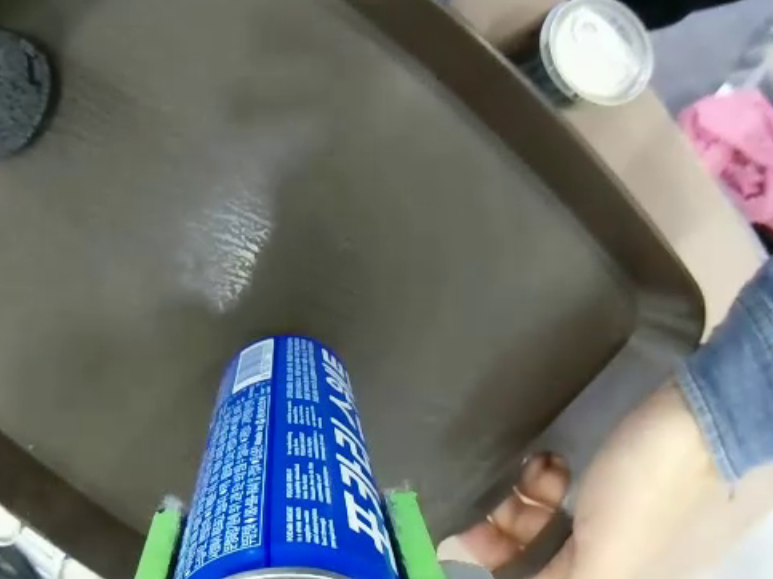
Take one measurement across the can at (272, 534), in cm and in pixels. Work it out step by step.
Actual size ≈ 4.4 cm
Edges: (183, 534), (389, 534)
Size in pixels = 389 - 183 = 206 px
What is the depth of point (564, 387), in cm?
26.8
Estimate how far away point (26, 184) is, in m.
0.218
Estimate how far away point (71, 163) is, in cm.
21.7
